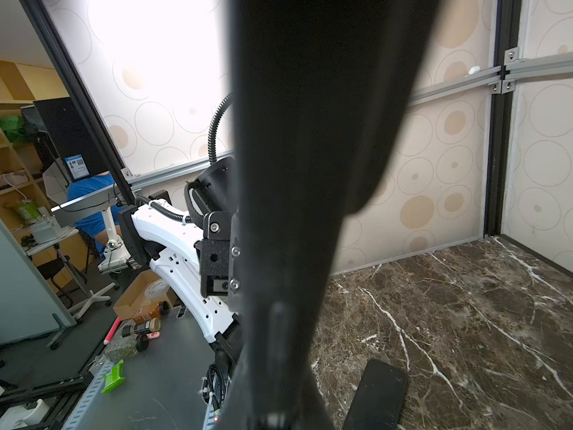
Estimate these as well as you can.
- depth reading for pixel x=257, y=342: 2.4 inches
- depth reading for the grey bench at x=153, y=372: 24.0 inches
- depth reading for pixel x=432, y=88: 24.3 inches
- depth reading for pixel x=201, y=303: 17.9 inches
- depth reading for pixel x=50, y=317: 80.8 inches
